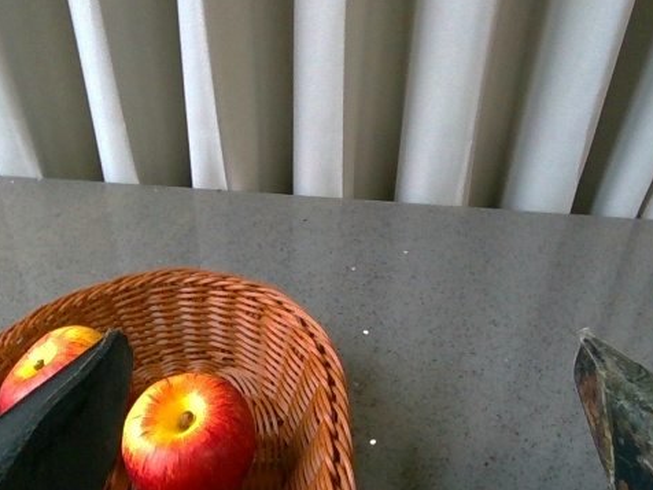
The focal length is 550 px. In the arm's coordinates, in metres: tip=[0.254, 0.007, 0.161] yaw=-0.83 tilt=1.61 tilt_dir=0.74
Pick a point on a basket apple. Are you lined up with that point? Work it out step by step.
Basket apple: at (187, 433)
Spot straight below the gripper: below the image
Gap right in the image ≈ -0.061 m
Gap up in the image ≈ 0.120 m
Image right, in the arm's axes = (cos(yaw), sin(yaw)) = (cos(-0.83), sin(-0.83)) = (0.675, -0.738)
Image up, in the arm's axes = (-sin(yaw), cos(yaw)) = (0.738, 0.675)
Move = gap right * image right + gap up * image up = -0.061 * (0.675, -0.738) + 0.120 * (0.738, 0.675) = (0.047, 0.126) m
New position = tip + move = (0.254, 0.007) + (0.047, 0.126) = (0.301, 0.133) m
Distance to move = sqrt(0.047^2 + 0.126^2) = 0.134 m
Lined up (within 0.02 m)? 0.134 >= 0.02, so no
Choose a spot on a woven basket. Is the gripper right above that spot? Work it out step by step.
Woven basket: at (191, 320)
Spot straight below the gripper: below the image
Gap right in the image ≈ -0.083 m
Gap up in the image ≈ 0.256 m
Image right, in the arm's axes = (cos(yaw), sin(yaw)) = (cos(-0.83), sin(-0.83)) = (0.675, -0.738)
Image up, in the arm's axes = (-sin(yaw), cos(yaw)) = (0.738, 0.675)
Move = gap right * image right + gap up * image up = -0.083 * (0.675, -0.738) + 0.256 * (0.738, 0.675) = (0.133, 0.234) m
New position = tip + move = (0.254, 0.007) + (0.133, 0.234) = (0.387, 0.241) m
Distance to move = sqrt(0.133^2 + 0.234^2) = 0.269 m
Lined up (within 0.02 m)? 0.269 >= 0.02, so no
